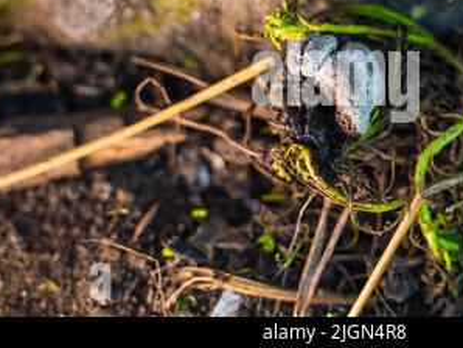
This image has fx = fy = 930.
I'd like the distance from the camera to the dry stick at (244, 288). (in inches) Roughly is fine. Reply in plain English.
I'd estimate 13 inches.
Determine the distance from the point at (236, 107) to the point at (452, 145). (in inches) Roughly is fine. Reply in plain English.
I'd say 3 inches.
the depth at the point at (452, 145)? (in inches) Roughly is fine. Reply in plain English.
13 inches or so.
Work out how far the point at (393, 167) is from the camera's viewpoint. (in inches) Roughly is fine. Reply in plain English.
Maybe 12 inches.
Give the 3D distance separating the dry stick at (244, 288) and the point at (222, 66). (in inches) Roughly is fine. Reply in plain English.
They're about 3 inches apart.
